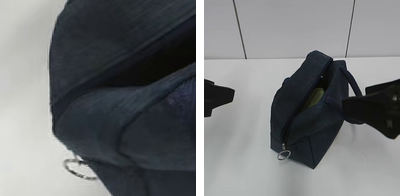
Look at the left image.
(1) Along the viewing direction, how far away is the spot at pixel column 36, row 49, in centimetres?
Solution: Approximately 51.2 cm.
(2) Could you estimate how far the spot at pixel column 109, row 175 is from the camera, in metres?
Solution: Approximately 0.299 m.
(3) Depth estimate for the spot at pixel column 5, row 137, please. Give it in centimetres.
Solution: Approximately 45.4 cm.
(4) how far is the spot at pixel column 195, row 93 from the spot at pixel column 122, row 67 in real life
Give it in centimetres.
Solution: Approximately 6.6 cm.
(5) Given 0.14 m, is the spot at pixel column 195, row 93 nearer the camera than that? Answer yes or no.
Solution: No.
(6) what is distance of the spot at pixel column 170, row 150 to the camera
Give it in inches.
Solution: Approximately 8.6 in.
